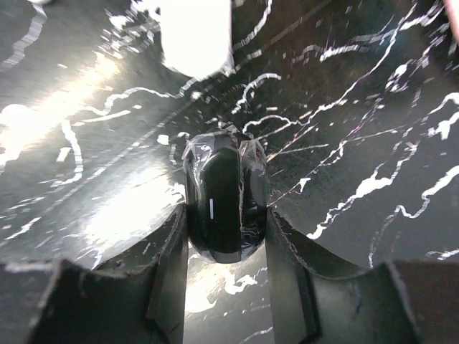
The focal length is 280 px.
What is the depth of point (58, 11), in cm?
16.6
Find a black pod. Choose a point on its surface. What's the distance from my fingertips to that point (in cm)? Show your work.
Where the fingertips would meet: pixel (228, 211), depth ≈ 14.9 cm
Black pod: pixel (223, 179), depth ≈ 12.4 cm
Forward = object depth - fingertip depth = 12.4 - 14.9 = -2.5 cm
Right of the fingertips ≈ -0.2 cm
Down from the fingertips ≈ -1.7 cm
Distance = √(forward² + right² + down²) = √((-2.5)² + (-0.2)² + (-1.7)²) = 3.0 cm
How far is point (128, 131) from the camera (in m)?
0.183
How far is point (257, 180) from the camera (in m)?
0.129
